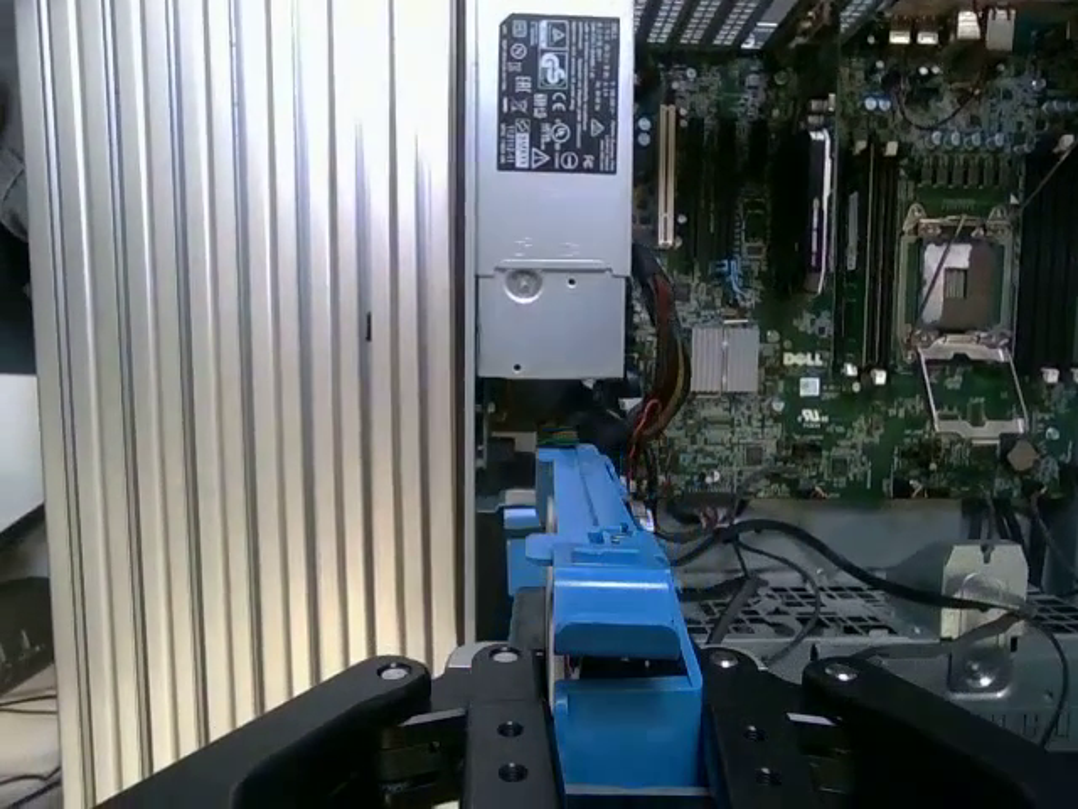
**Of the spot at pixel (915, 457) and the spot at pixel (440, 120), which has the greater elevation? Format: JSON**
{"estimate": "spot at pixel (915, 457)"}

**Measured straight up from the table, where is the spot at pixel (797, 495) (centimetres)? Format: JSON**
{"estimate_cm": 2.2}

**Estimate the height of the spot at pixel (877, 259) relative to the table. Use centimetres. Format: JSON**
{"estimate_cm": 2.9}

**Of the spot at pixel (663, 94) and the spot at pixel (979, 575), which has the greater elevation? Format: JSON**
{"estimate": "spot at pixel (979, 575)"}

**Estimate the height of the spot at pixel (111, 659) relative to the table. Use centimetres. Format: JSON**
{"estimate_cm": 0.0}

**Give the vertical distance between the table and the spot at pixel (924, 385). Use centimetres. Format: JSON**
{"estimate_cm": 2.5}

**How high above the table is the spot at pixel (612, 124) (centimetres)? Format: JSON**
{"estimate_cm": 17.0}

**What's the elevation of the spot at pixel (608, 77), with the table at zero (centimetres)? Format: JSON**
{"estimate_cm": 17.0}

